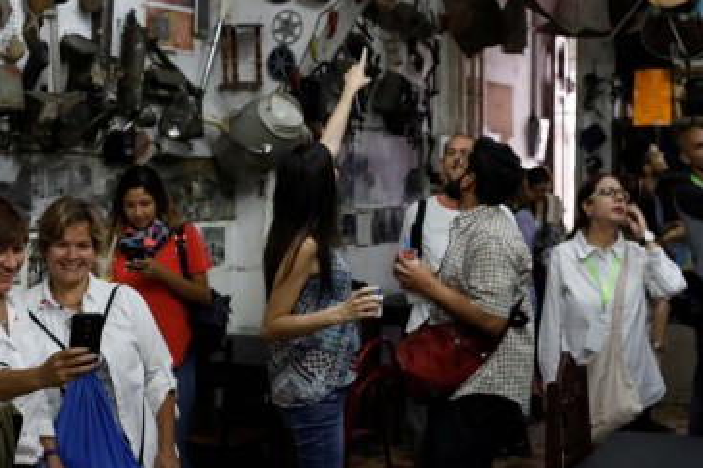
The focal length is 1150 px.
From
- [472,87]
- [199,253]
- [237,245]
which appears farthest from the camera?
[472,87]

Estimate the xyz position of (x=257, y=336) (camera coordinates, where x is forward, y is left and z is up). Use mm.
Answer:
(6195, 507, -547)

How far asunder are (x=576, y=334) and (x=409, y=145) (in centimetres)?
418

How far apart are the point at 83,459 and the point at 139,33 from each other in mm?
2777

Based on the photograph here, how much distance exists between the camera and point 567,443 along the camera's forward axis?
3.55 meters

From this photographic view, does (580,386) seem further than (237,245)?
No

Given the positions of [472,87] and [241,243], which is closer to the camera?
[241,243]

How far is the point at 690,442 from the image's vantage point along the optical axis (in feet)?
13.0

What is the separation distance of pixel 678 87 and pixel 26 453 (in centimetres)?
786

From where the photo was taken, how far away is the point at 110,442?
10.4ft

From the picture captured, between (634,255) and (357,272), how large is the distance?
341cm

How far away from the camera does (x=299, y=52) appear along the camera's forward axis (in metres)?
6.46

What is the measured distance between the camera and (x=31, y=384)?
263cm

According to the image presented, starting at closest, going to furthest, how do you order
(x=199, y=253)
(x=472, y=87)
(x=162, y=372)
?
(x=162, y=372), (x=199, y=253), (x=472, y=87)

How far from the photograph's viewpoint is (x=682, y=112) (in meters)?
10.6

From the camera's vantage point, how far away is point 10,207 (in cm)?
297

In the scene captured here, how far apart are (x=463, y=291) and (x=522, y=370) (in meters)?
0.32

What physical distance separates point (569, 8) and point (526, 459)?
4.23 metres

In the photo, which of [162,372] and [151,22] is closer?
[162,372]

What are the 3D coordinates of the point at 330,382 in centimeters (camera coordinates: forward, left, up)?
(358, 7, -46)

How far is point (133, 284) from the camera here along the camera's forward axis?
4.54 m

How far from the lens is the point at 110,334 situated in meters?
3.27

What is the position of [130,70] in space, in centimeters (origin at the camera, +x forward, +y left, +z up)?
(537, 104, 77)
